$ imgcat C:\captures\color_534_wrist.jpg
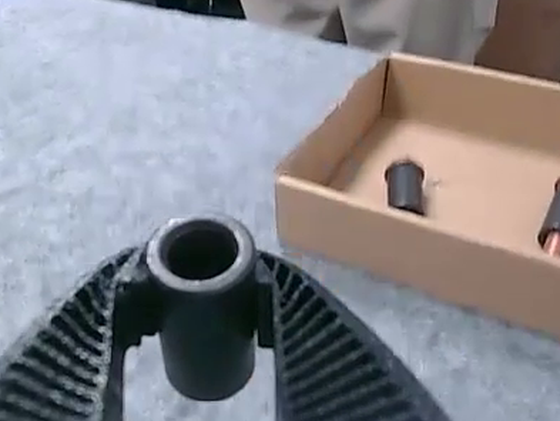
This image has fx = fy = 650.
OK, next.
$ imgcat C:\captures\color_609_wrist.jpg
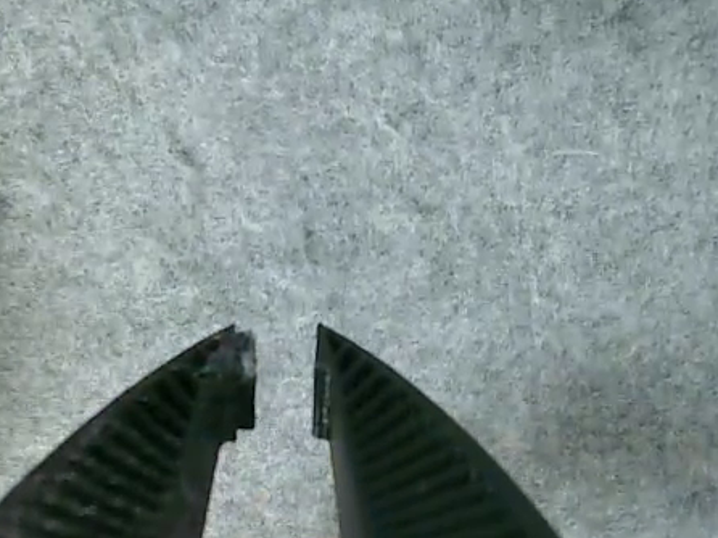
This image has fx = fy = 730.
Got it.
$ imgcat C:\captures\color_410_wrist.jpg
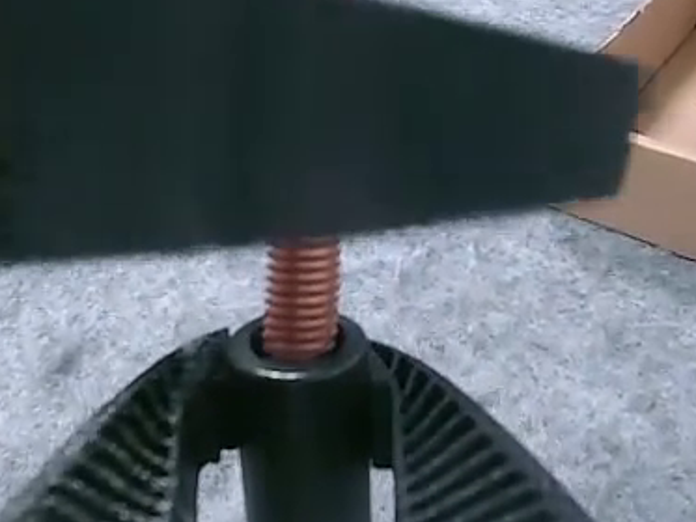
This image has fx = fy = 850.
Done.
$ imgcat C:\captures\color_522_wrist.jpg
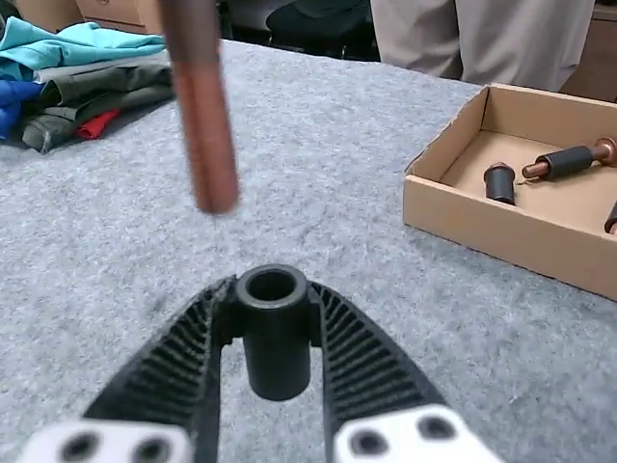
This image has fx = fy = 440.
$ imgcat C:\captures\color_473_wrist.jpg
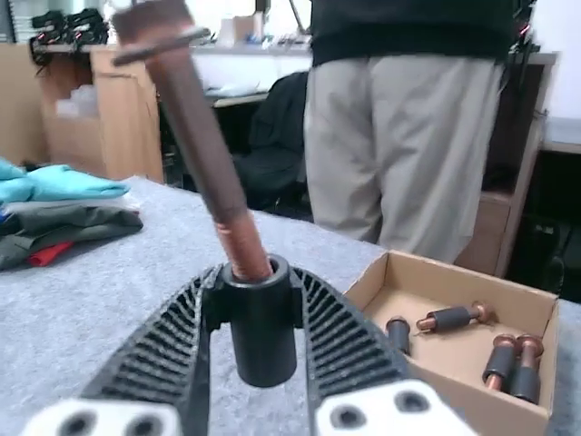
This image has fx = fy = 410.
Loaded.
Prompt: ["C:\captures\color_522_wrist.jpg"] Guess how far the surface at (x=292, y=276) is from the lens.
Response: 12.8cm or so.

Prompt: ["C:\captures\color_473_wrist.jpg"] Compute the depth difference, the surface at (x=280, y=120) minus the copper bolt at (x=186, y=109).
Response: About 176.2cm further away.

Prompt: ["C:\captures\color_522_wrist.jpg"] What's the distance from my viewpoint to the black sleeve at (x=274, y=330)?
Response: 11.9cm.

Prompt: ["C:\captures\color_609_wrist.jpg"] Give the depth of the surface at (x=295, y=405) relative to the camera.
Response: Maybe 24.0cm.

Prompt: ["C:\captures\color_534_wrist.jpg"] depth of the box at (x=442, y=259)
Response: It's about 28.2cm away.

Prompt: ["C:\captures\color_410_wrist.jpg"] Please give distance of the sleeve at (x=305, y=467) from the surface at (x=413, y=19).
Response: Roughly 6.4cm in a straight line.

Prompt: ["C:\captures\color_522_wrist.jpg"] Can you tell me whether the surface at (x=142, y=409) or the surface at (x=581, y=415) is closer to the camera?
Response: The surface at (x=142, y=409), by the look of it.

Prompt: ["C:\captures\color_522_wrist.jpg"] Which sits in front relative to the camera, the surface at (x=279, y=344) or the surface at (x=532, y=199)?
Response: the surface at (x=279, y=344)

